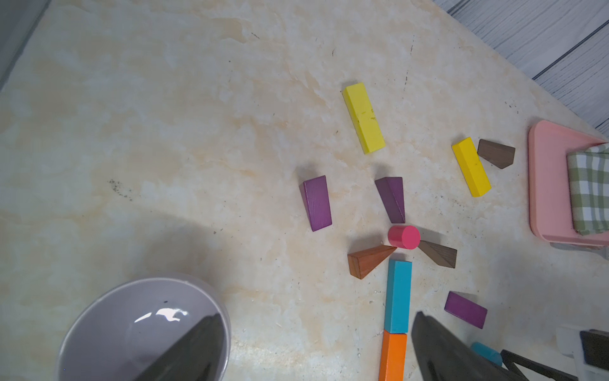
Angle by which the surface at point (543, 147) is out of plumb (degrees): 84
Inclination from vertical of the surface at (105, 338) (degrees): 24
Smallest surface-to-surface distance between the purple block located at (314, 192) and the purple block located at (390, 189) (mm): 77
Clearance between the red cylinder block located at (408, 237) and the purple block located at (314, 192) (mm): 89
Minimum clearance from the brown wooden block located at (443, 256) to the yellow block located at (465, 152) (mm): 108
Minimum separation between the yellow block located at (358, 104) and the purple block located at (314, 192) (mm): 75
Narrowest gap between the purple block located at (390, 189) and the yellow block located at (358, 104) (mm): 37
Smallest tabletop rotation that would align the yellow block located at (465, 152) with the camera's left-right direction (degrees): 64
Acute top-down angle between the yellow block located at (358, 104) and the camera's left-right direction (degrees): 68
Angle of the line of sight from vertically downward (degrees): 17
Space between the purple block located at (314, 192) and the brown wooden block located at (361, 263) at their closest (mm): 45
